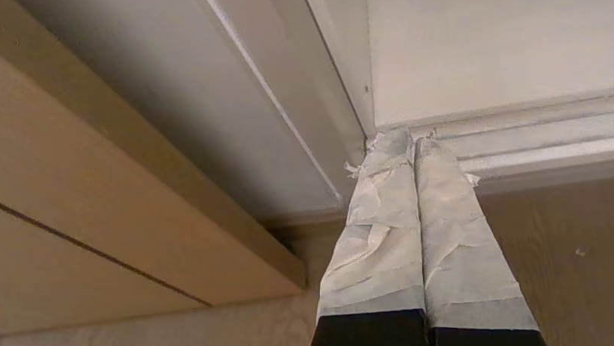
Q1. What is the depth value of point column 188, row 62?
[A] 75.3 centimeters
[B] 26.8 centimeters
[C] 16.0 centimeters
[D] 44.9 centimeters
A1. D

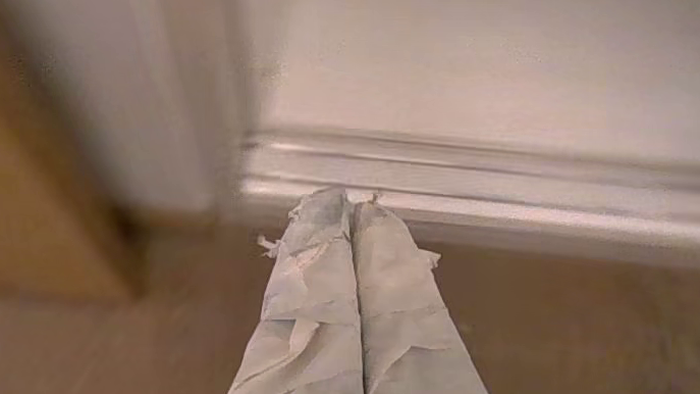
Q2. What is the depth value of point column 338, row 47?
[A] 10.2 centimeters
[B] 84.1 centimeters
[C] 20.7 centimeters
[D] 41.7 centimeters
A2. B

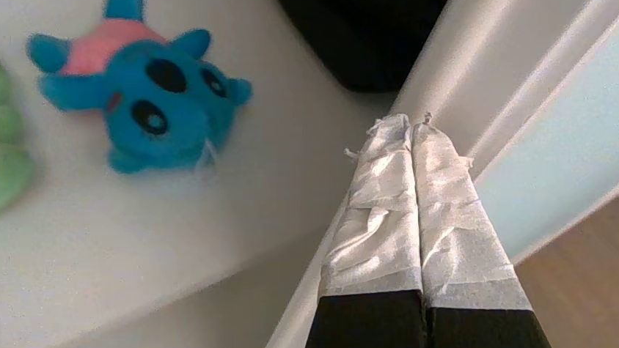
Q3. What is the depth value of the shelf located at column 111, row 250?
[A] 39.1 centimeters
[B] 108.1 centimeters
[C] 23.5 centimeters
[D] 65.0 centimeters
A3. A

